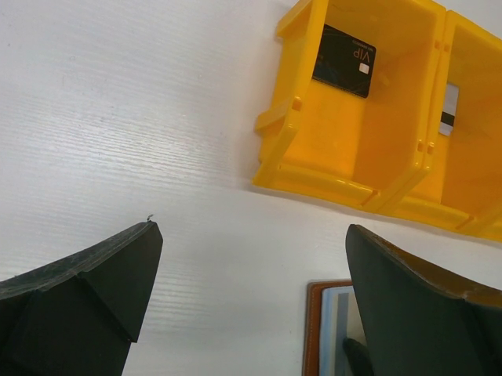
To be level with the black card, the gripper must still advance 227 millimetres.
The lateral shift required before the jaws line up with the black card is 83 millimetres to the right.
